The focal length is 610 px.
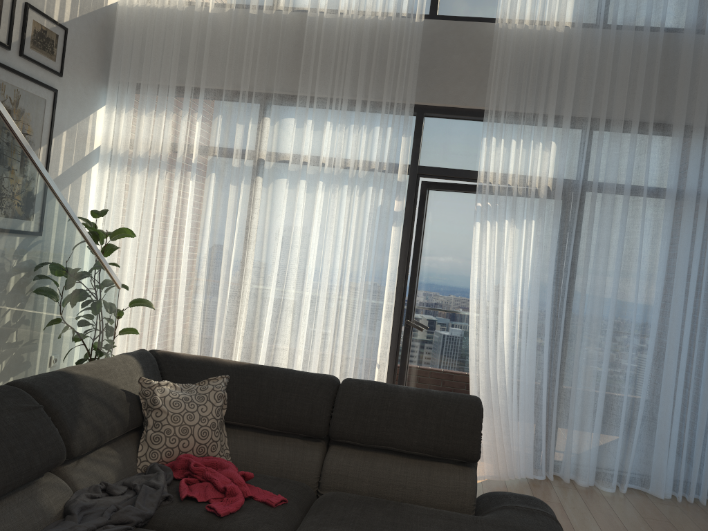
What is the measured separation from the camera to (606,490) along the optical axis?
397cm

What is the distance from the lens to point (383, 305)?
4259mm

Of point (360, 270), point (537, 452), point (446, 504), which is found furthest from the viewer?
point (360, 270)

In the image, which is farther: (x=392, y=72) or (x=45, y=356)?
(x=392, y=72)

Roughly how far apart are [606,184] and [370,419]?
245cm

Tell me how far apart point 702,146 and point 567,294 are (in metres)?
1.27

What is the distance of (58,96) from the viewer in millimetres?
4156

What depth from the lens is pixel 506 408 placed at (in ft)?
12.8

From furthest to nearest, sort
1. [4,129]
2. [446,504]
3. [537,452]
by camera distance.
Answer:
[537,452] → [446,504] → [4,129]

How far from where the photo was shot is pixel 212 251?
14.6 ft

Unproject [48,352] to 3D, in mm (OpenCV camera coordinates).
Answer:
(-1256, 356, 2518)

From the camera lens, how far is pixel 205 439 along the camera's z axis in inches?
98.8

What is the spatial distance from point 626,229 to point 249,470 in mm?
2962

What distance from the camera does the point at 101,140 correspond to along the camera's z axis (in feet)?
15.2

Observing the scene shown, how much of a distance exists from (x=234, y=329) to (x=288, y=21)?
2.28 meters

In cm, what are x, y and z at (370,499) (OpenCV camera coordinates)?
(6, 90, 235)

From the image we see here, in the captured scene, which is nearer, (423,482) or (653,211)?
(423,482)

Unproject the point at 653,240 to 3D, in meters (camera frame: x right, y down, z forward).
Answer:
(2.00, -0.16, 4.09)

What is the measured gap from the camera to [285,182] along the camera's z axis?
4.51 metres

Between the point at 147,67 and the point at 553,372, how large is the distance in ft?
11.9

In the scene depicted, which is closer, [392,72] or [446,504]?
[446,504]

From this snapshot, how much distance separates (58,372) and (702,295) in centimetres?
375

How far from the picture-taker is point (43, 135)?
403cm
